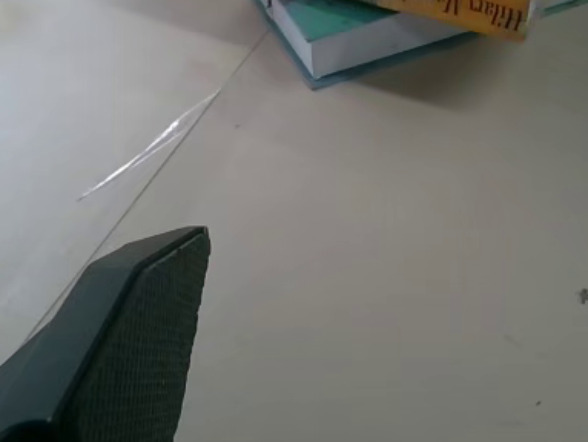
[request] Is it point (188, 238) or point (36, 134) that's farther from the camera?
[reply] Point (36, 134)
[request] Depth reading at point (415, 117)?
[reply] 292 mm
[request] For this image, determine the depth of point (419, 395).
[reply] 202 mm
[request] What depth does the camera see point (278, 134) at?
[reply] 295 mm
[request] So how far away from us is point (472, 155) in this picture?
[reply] 270 mm
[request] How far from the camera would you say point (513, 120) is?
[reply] 283 mm
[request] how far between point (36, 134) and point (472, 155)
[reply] 214 mm
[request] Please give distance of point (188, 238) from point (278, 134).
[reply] 204 mm
